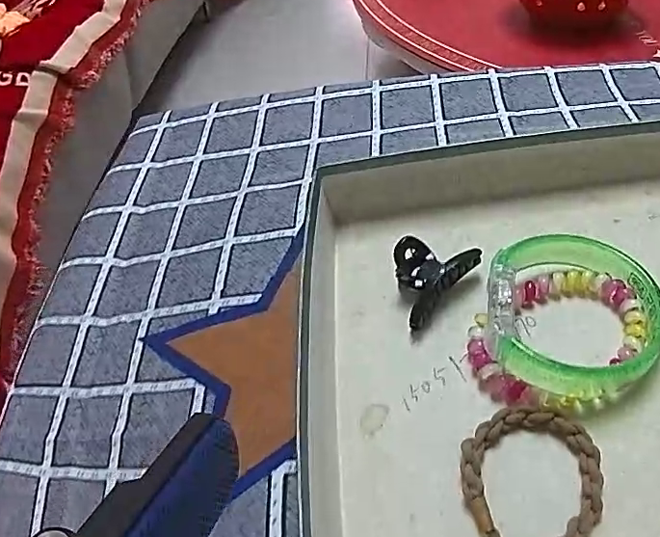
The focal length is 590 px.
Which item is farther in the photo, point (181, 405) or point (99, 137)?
point (99, 137)

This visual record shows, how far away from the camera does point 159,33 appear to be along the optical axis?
147.6cm

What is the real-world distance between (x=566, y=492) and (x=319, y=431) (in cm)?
8.7

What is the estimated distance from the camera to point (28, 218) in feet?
2.89

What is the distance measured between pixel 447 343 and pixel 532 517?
8.0cm

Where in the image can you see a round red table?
[573,50]

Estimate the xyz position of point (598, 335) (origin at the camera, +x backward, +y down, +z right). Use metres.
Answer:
(-0.217, 0.028, 0.105)

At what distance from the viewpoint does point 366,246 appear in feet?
0.93

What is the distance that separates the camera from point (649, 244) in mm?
241

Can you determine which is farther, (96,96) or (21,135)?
(96,96)

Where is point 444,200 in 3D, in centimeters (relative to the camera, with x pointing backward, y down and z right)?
(-28.5, -3.3, 5.6)

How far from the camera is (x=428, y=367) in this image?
22.9cm

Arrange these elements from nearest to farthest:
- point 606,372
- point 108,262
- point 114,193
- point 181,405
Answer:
point 606,372
point 181,405
point 108,262
point 114,193

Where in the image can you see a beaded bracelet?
[574, 287]

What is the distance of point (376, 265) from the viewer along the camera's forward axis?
27.5 cm

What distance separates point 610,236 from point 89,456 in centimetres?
25.8

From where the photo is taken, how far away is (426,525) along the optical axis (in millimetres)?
187

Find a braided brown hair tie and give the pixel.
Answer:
(531, 493)

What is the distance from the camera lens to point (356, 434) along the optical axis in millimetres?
219

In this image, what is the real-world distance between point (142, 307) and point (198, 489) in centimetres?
21.1
